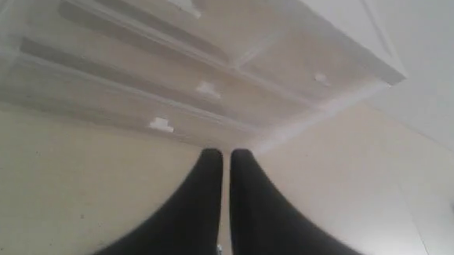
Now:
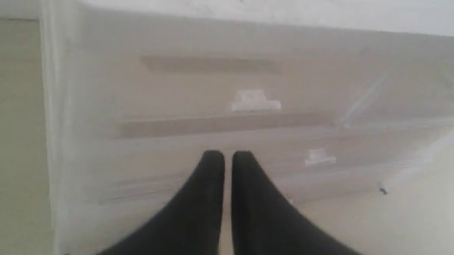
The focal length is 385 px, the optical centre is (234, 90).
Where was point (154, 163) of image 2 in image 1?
[84, 28]
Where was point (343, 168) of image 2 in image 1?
[222, 114]
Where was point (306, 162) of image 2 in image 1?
[198, 88]
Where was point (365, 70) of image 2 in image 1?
[263, 17]
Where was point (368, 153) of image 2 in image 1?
[244, 107]
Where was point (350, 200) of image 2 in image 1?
hidden
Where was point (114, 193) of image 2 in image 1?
[38, 43]
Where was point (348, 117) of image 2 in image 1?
[240, 59]
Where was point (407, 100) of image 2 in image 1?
[283, 65]
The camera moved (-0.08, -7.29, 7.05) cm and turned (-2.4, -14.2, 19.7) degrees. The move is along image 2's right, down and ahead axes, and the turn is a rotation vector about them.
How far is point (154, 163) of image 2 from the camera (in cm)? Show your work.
Same point in image 1: (84, 28)
Lens distortion: small
Corrected for the turn = (84, 28) rotated by (2.4, 14.2, -19.7) degrees = (170, 52)
Shift in y = 52 - 163 = -111 px
Pixels from centre = 52 - 90 = -38 px
Depth = (focal length * move down - pixels from centre * move ahead) / shift = (385 * (-7.29) - (-38) * 7.05) / (-111) = (-2806.65 - (-267.9)) / (-111) = -2538.75 / (-111) = 22.9 cm
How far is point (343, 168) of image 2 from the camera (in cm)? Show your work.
Same point in image 1: (222, 114)
Lens distortion: small
Corrected for the turn = (222, 114) rotated by (2.4, 14.2, -19.7) degrees = (323, 85)
Shift in y = 85 - 168 = -83 px
Pixels from centre = 85 - 90 = -5 px
Depth = (focal length * move down - pixels from centre * move ahead) / shift = (385 * (-7.29) - (-5) * 7.05) / (-83) = (-2806.65 - (-35.25)) / (-83) = -2771.4 / (-83) = 33.4 cm
